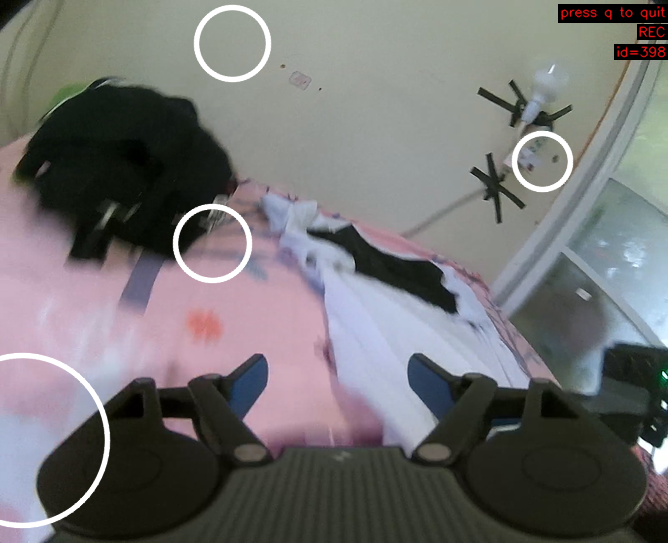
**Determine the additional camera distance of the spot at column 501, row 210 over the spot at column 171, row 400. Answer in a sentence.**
In this image, the spot at column 501, row 210 is behind the spot at column 171, row 400 by roughly 0.662 meters.

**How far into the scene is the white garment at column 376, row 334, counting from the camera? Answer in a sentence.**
As far as I can tell, the white garment at column 376, row 334 is 0.334 meters from the camera.

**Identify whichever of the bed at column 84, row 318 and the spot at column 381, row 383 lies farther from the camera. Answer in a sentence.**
Between the bed at column 84, row 318 and the spot at column 381, row 383, the greater distance from the camera belongs to the spot at column 381, row 383.

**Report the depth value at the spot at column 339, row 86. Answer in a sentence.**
The scene depth at the spot at column 339, row 86 is 0.477 meters.

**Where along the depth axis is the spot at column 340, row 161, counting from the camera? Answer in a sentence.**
From where the picture was taken, the spot at column 340, row 161 is about 0.571 meters away.

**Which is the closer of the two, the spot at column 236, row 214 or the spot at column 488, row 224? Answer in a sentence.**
When the spot at column 236, row 214 and the spot at column 488, row 224 are compared by distance to the camera, the closer is the spot at column 236, row 214.

